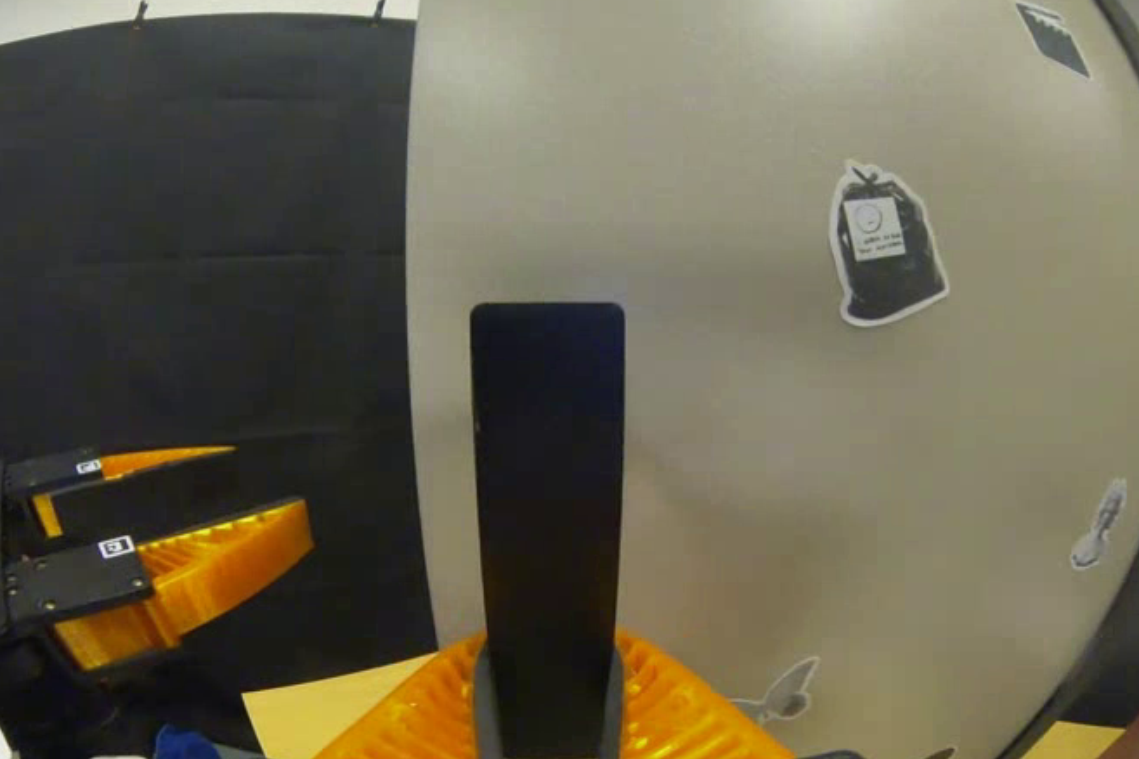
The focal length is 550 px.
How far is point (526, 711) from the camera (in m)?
0.115
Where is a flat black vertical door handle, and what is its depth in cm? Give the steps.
Location: (550, 515)
Edge pixels: (479, 532), (621, 532)
Apparent size = 621 - 479 = 142 px
Real size ≈ 2.9 cm
Depth = focal length × real size / apparent size = 550 × 2.9 / 142 = 11.2 cm
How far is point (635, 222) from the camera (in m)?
0.137
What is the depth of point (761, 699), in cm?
13.8
